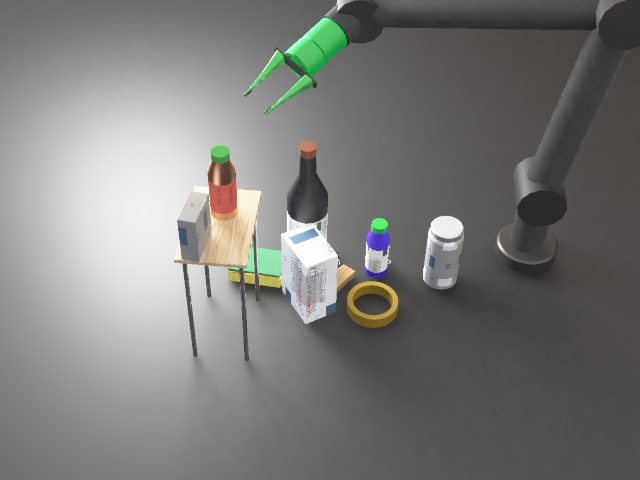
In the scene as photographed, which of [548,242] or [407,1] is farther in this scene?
[548,242]

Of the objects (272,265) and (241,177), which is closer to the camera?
(272,265)

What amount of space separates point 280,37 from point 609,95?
2.749 feet

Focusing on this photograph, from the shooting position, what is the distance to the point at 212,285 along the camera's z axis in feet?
6.054

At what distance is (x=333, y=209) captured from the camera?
200.6 centimetres

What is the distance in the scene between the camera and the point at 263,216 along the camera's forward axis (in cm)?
198.7

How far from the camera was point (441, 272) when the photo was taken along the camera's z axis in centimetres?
180.8

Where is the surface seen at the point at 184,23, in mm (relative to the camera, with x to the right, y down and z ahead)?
(-357, -570, 2511)

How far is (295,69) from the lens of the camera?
1736 mm

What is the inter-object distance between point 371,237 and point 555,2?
0.541m

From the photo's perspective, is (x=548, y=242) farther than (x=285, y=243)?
Yes

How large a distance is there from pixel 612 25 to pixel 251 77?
1.057 meters

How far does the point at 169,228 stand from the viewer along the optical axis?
6.419 feet

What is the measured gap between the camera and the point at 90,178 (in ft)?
6.769

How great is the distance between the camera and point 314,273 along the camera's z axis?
1694mm

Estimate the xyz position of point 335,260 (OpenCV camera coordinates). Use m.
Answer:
(0.028, 0.037, 1.701)

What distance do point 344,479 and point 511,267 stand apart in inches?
22.86

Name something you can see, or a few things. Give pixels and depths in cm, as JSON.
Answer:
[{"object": "jar", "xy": [443, 252], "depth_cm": 177.0}, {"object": "bottle", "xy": [222, 184], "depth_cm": 153.7}]
